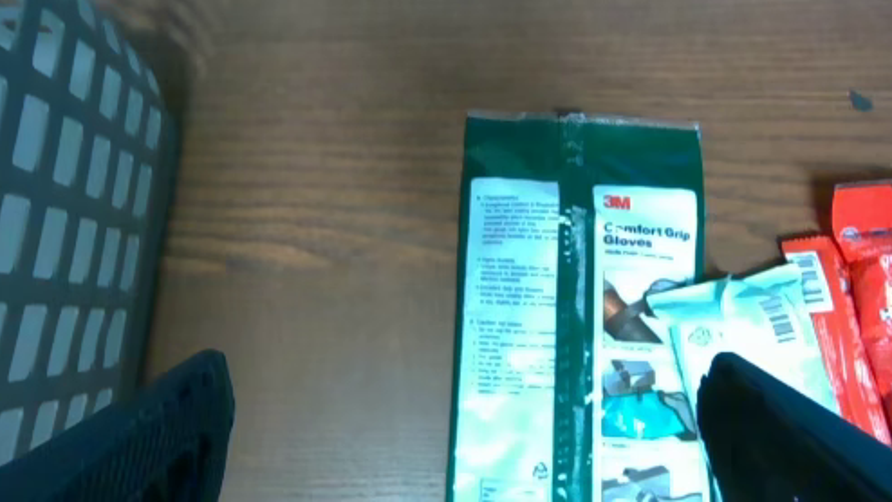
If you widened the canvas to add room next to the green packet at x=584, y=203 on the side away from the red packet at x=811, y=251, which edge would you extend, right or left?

left

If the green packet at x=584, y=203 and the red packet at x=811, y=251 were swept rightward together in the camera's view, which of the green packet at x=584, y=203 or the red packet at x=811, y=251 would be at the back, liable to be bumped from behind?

the green packet

